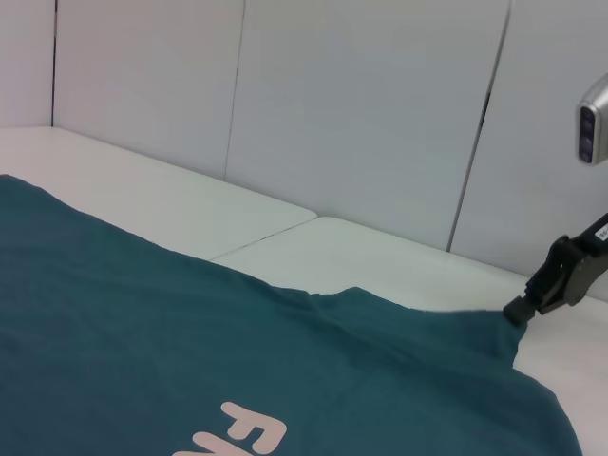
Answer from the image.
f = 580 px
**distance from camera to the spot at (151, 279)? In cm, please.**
54.6 cm

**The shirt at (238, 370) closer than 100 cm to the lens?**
yes

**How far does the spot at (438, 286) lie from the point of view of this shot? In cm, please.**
68.1 cm

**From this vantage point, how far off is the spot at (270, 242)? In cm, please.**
71.8 cm

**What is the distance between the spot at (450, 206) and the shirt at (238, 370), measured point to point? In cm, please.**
47.5 cm

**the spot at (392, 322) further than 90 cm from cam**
no

